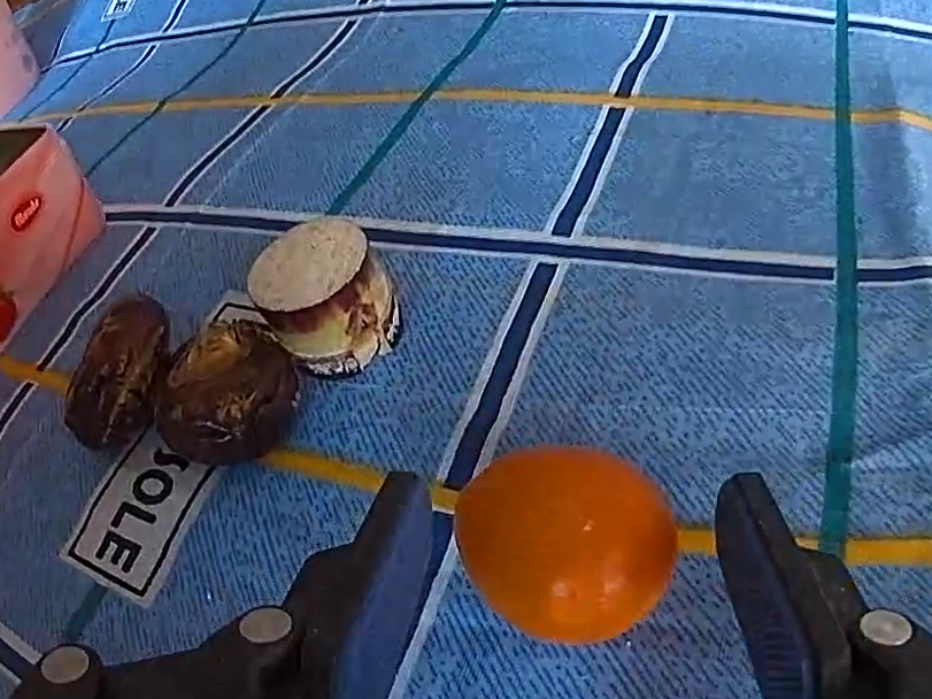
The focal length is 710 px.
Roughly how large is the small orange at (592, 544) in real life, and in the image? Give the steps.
Physical size ≈ 3.6 cm
Edge pixels: (459, 544), (676, 544)
Size in the image = 676 − 459 = 217 px
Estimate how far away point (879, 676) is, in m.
0.067
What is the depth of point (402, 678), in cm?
11.9
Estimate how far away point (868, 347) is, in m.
0.155
